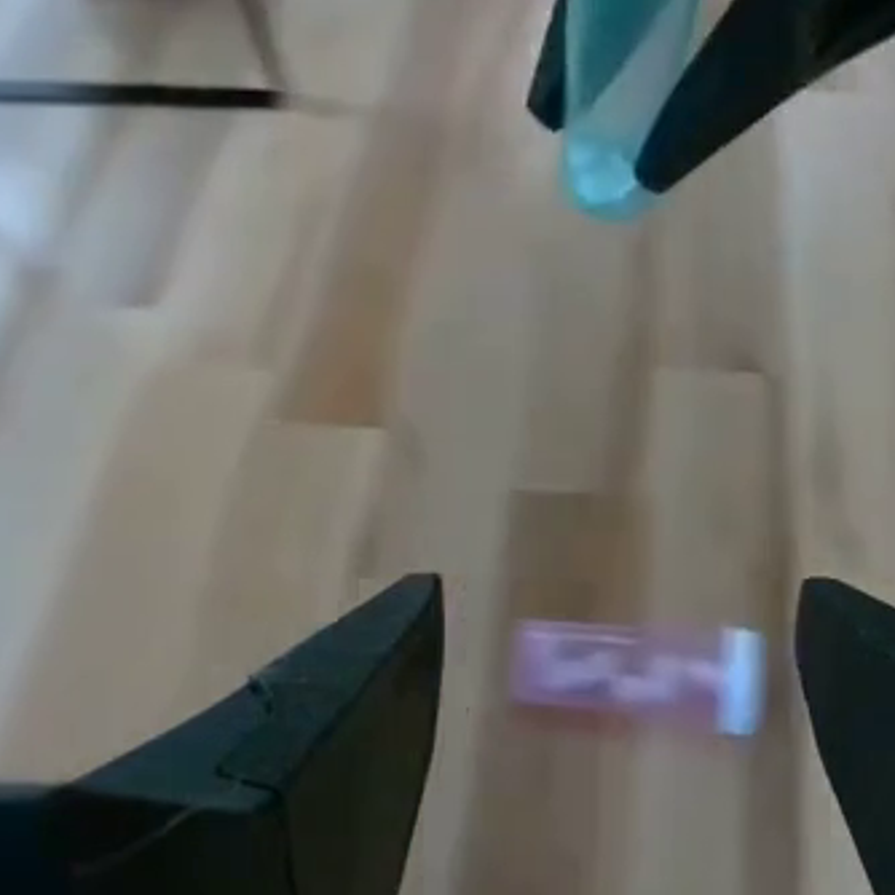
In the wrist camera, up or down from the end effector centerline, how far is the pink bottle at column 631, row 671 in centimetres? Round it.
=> Shift 8 cm down to line up.
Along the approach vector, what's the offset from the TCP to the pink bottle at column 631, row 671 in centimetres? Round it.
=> 11 cm along the approach axis.
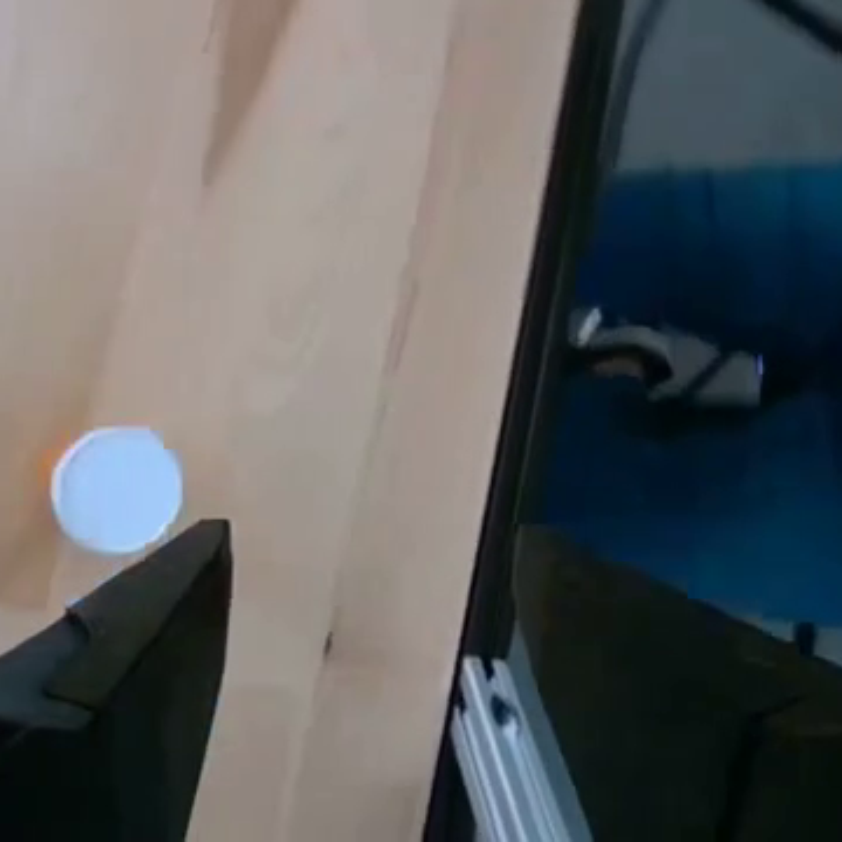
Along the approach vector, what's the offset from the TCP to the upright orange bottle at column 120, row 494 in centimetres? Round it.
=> 5 cm along the approach axis.
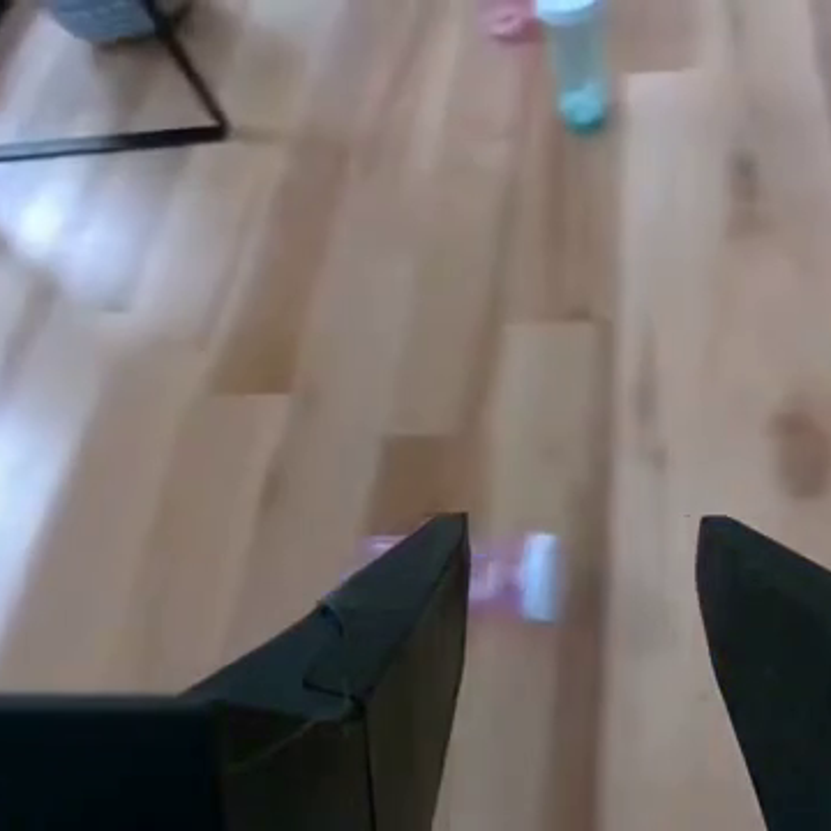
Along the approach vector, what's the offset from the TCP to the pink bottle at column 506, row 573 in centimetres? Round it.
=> 12 cm along the approach axis.
